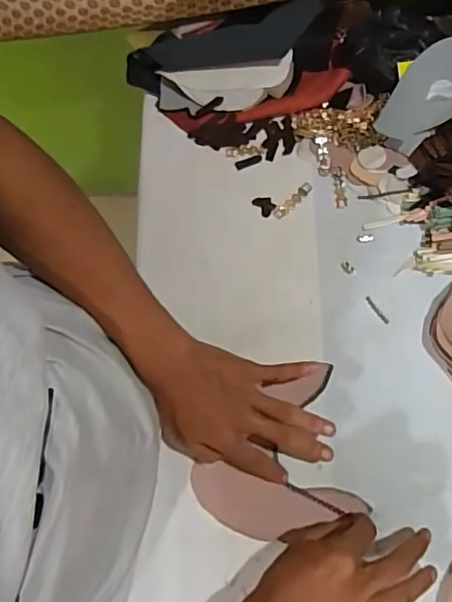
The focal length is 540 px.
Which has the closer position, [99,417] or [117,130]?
[99,417]

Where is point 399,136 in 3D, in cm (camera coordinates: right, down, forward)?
(22.4, -21.2, 64.4)

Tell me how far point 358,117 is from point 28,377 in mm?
508

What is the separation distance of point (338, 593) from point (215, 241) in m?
0.381

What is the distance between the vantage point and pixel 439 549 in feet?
1.875

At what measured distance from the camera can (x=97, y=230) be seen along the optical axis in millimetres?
480

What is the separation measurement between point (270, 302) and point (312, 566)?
26.4cm

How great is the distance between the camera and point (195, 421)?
1.832 feet

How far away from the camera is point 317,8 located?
66.7 cm

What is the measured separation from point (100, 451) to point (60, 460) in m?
0.053

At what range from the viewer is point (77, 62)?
3.407ft

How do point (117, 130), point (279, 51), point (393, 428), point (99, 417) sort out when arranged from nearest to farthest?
point (99, 417), point (393, 428), point (279, 51), point (117, 130)

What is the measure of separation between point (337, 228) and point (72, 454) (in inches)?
15.50

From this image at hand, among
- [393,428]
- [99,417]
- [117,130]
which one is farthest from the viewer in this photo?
[117,130]

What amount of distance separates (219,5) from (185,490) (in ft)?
2.071

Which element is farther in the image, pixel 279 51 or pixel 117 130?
pixel 117 130

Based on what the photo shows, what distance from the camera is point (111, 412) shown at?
48.3 cm

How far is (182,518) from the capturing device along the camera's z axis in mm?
625

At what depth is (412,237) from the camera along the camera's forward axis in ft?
2.122

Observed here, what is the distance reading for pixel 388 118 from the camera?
25.21 inches

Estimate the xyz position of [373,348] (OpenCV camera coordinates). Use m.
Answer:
(0.171, 0.047, 0.631)

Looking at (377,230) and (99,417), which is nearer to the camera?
(99,417)

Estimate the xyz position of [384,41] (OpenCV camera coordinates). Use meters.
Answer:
(0.208, -0.342, 0.635)
